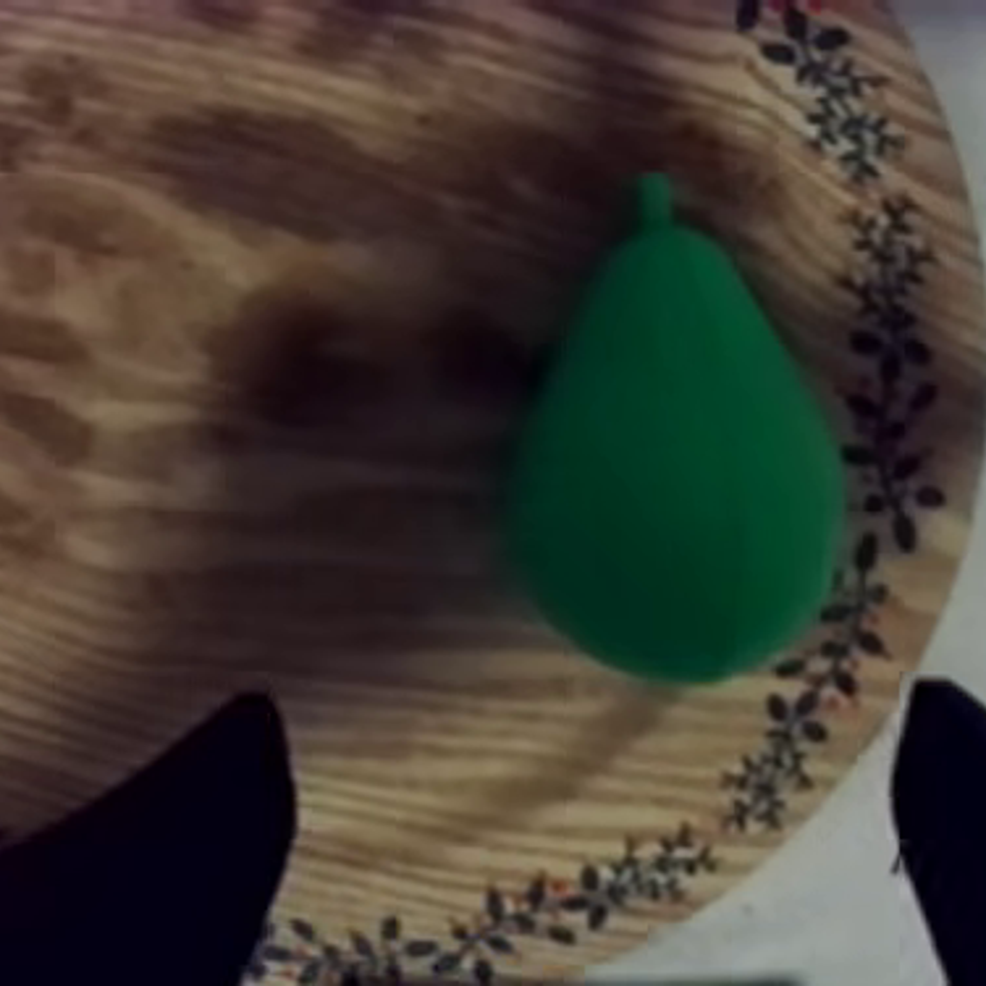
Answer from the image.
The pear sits 16.6 centimetres from the camera.
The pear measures 5.8 centimetres across.
